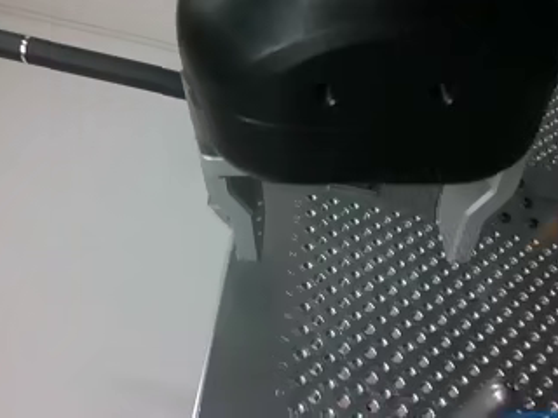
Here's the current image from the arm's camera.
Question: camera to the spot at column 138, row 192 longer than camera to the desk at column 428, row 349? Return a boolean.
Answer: True

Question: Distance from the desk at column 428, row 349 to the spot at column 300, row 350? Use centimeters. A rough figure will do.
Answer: 10

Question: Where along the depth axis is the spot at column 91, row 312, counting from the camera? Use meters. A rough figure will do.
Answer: 0.38

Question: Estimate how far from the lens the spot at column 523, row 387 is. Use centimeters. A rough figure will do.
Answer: 38

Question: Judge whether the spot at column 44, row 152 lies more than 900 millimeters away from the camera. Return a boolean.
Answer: False

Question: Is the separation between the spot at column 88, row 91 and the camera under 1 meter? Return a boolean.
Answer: True

